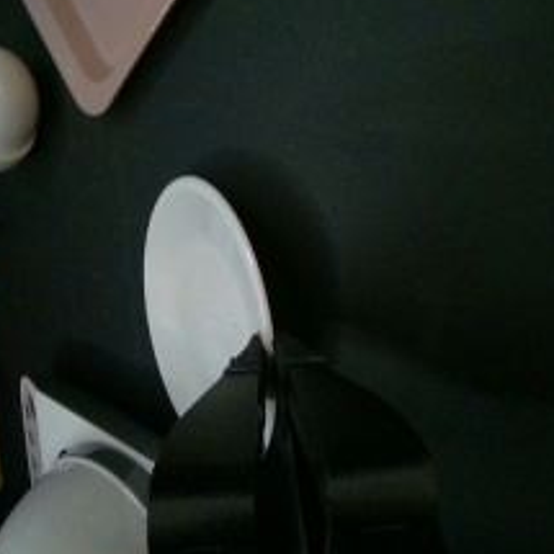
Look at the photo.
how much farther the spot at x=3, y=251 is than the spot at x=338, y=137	5.1 inches
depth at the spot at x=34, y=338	11.1 inches
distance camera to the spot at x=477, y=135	5.2 inches
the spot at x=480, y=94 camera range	5.1 inches
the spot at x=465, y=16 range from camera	5.1 inches
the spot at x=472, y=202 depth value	5.5 inches
